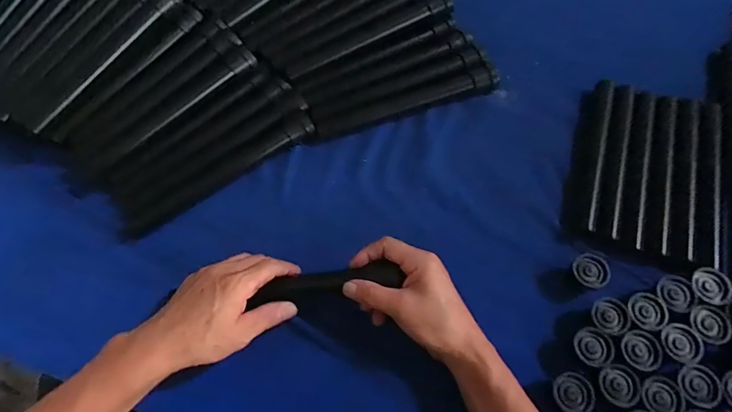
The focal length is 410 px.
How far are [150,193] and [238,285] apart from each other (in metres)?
0.218

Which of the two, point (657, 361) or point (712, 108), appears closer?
point (657, 361)

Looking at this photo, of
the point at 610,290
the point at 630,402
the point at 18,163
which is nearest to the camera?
the point at 630,402

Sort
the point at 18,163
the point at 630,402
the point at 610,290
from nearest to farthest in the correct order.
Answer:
1. the point at 630,402
2. the point at 610,290
3. the point at 18,163

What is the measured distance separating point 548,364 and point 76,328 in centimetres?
51.7

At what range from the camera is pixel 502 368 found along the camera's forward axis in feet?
1.180

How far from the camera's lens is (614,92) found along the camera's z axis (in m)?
0.518

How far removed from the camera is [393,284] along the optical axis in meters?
0.394

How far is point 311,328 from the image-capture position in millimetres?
481

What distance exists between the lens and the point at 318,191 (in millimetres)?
525

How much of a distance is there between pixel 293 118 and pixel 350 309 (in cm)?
25.0

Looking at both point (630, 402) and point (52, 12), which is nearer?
point (630, 402)

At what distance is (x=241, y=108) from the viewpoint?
0.536 m

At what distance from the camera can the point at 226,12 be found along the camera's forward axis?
1.881ft

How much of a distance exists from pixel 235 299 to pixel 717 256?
0.475 metres

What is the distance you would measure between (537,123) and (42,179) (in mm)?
642

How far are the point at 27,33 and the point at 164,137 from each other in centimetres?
24.6

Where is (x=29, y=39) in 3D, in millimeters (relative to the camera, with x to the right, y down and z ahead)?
(-442, -219, 545)

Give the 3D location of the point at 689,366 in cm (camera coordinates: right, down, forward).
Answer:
(28.6, 14.2, 36.6)

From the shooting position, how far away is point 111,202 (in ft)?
1.661

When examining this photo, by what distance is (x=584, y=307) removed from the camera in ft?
1.339

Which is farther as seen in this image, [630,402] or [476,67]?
[476,67]

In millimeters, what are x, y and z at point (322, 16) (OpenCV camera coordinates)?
(-60, -263, 575)
